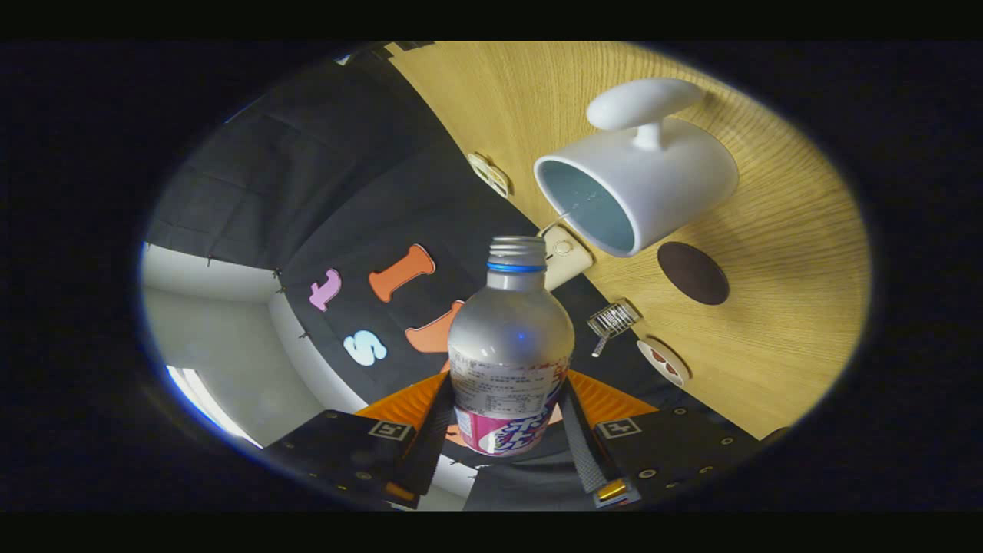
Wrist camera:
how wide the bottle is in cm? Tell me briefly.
roughly 5.7 cm
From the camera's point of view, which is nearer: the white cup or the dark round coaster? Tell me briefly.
The white cup is nearer the lens.
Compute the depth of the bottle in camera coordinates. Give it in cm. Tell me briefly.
It's about 9.9 cm away.
